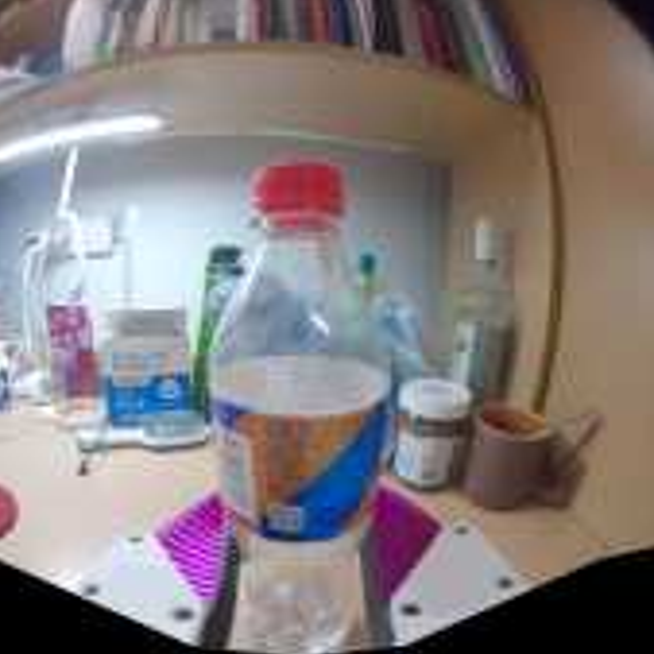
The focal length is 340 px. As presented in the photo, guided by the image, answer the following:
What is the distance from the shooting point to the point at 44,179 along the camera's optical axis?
0.530 meters

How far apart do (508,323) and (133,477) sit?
503mm

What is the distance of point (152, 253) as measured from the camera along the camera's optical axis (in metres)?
0.626

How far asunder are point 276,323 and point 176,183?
0.680m

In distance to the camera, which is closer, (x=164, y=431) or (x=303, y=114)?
(x=164, y=431)

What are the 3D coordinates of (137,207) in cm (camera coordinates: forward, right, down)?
(60.4, -39.5, -26.4)

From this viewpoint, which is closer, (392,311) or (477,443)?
(477,443)

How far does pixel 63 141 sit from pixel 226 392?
0.619 metres

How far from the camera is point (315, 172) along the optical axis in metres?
0.087

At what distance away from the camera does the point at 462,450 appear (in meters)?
0.349

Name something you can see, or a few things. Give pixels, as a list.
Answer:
- cluttered desk (21, 501)
- red-capped water bottle (299, 404)

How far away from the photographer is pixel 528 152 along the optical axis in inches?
14.18

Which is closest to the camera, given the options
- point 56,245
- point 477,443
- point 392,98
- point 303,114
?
point 477,443

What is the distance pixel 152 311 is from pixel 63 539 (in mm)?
317

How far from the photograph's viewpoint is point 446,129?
0.440m

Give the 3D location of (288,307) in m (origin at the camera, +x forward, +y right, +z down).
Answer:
(0.085, -0.010, -0.005)

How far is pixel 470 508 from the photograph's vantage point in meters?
0.304

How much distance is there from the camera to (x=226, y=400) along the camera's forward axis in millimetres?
85
